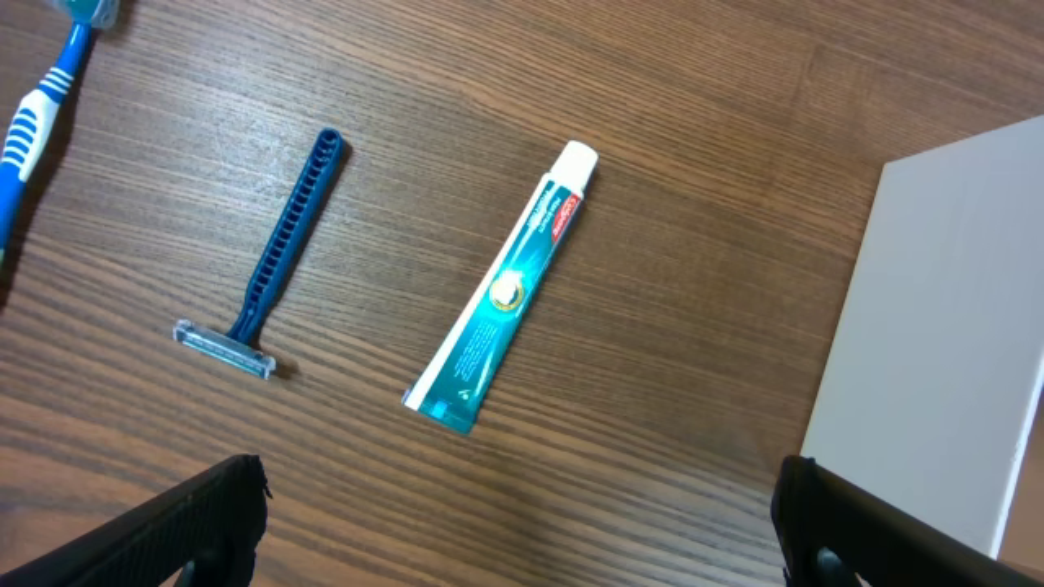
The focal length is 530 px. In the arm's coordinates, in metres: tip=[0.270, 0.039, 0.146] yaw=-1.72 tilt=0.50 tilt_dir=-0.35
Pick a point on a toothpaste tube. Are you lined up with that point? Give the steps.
Toothpaste tube: at (444, 397)
Going straight down, the gripper lands at: (484, 376)
Gap right in the image ≈ -0.018 m
Gap up in the image ≈ -0.010 m
Image right, in the arm's axes = (cos(yaw), sin(yaw)) = (cos(-1.72), sin(-1.72)) = (-0.149, -0.989)
Image up, in the arm's axes = (-sin(yaw), cos(yaw)) = (0.989, -0.149)
Move = gap right × image right + gap up × image up = -0.018 × (-0.149, -0.989) + (-0.010) × (0.989, -0.149) = (-0.007, 0.019) m
Target = tip + move = (0.270, 0.039) + (-0.007, 0.019) = (0.263, 0.058) m
Distance to move = √((-0.007)² + 0.019²) = 0.02025 m
Lined up (within 0.02 m)? 0.02025 ≥ 0.02, so no
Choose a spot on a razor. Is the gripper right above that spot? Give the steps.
Razor: at (225, 348)
Going straight down, the gripper lands at: (484, 376)
Gap right in the image ≈ -0.110 m
Gap up in the image ≈ 0.013 m
Image right, in the arm's axes = (cos(yaw), sin(yaw)) = (cos(-1.72), sin(-1.72)) = (-0.149, -0.989)
Image up, in the arm's axes = (-sin(yaw), cos(yaw)) = (0.989, -0.149)
Move = gap right × image right + gap up × image up = -0.110 × (-0.149, -0.989) + 0.013 × (0.989, -0.149) = (0.029, 0.107) m
Target = tip + move = (0.270, 0.039) + (0.029, 0.107) = (0.299, 0.146) m
Distance to move = √(0.029² + 0.107²) = 0.111 m
Lined up (within 0.02 m)? 0.111 ≥ 0.02, so no
